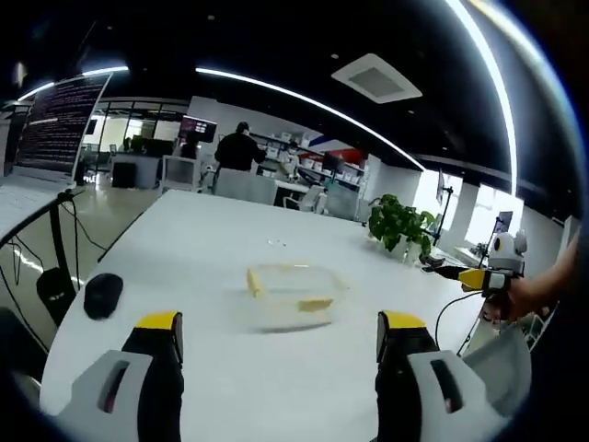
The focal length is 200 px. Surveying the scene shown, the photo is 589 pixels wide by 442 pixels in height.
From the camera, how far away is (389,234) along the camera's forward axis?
829 mm

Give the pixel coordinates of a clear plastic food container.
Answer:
[288,296]

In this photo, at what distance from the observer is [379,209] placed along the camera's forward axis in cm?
87.7

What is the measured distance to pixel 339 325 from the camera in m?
0.327

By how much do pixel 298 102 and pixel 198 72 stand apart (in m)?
2.477

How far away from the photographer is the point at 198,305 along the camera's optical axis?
11.06 inches

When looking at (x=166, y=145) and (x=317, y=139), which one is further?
(x=317, y=139)

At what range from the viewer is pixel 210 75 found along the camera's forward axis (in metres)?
3.127

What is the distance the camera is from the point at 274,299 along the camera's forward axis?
0.883 feet

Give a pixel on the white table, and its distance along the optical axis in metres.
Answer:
[212,249], 0.487 metres

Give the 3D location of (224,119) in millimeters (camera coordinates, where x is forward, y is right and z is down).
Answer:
(4439, -1723, -2734)

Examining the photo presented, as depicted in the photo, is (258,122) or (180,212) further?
(258,122)

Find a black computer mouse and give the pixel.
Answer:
[102, 295]

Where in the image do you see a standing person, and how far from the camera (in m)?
(237, 149), 2.241 m

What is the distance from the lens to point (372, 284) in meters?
0.532

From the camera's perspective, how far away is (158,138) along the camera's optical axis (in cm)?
402.1

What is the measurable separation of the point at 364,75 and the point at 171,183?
278.0 cm

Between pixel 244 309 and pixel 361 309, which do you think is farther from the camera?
pixel 361 309

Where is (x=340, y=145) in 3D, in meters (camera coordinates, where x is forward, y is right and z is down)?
(5.551, 1.562, -2.398)

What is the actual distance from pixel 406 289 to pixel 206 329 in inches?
23.53

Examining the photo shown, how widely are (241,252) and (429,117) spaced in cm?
380.0

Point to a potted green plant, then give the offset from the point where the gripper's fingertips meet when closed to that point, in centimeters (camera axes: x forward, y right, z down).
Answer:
(398, 223), offset (65.8, 49.1, -4.9)
